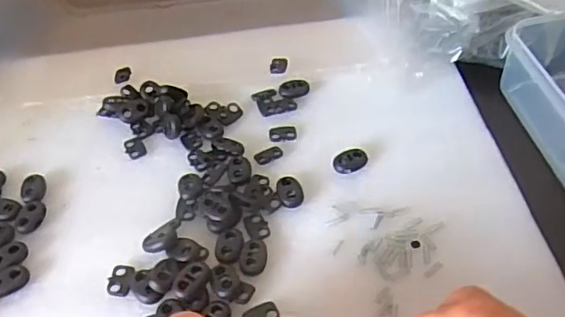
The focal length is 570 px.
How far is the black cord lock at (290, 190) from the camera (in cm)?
33.9
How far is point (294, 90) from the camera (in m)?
0.40
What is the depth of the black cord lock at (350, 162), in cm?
35.2
